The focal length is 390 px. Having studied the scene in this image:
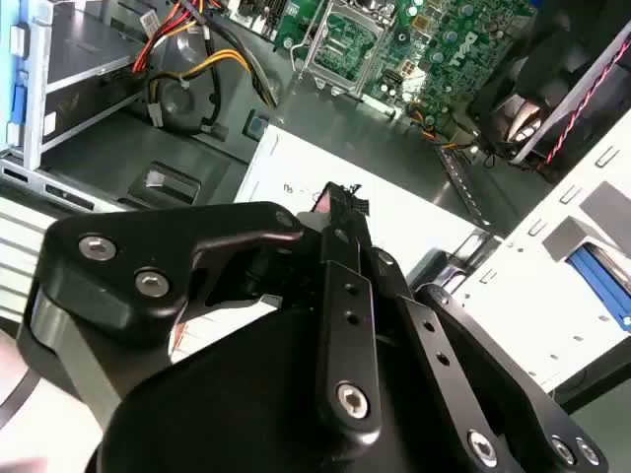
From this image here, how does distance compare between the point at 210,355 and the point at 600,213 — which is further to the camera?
the point at 600,213

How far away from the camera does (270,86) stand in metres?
0.327

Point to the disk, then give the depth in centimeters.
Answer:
(597, 274), 32.9 centimeters

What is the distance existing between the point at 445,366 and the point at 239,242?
5.5 cm

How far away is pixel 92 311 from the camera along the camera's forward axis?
0.067m

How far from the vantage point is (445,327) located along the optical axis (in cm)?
10.9

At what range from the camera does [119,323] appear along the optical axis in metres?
0.067

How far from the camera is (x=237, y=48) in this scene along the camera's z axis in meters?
0.297

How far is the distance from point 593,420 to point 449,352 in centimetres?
209.0

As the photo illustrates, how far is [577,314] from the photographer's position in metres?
0.457

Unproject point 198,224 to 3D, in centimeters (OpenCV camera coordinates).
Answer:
(-2.8, -0.2, 9.3)

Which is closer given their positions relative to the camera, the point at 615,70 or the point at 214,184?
the point at 615,70

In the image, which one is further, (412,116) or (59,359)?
(412,116)

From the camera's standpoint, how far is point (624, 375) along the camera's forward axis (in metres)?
1.547

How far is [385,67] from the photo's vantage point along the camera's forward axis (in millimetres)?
305

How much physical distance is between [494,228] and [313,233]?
14.2 centimetres

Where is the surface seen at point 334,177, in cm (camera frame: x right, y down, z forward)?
(1.1, -3.0, 20.8)
